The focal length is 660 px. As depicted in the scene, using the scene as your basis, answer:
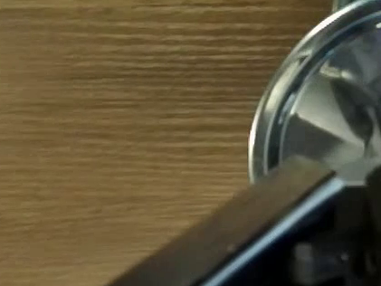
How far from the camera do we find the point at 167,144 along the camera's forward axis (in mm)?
268

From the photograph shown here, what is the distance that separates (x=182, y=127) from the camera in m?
0.263

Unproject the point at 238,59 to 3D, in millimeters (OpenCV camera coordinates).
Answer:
(18, -31, 248)

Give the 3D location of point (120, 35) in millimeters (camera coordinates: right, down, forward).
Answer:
(-25, -40, 255)

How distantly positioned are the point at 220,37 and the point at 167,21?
0.020m

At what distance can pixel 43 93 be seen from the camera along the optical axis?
27.1 cm

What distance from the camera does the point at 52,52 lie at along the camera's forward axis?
10.39 inches

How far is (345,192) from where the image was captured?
0.400ft

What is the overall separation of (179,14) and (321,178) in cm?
13.9

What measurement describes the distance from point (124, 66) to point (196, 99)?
0.097 ft

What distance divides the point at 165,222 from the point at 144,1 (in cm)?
9.0

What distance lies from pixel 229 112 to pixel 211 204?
1.57 inches

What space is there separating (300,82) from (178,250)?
83 mm

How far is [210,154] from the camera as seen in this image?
0.265 m

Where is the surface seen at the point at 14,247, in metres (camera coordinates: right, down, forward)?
(-0.070, 0.042, 0.301)

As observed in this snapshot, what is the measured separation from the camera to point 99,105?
0.268 m

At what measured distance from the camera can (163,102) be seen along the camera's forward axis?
26.1 centimetres

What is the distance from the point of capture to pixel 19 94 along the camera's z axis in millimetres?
274
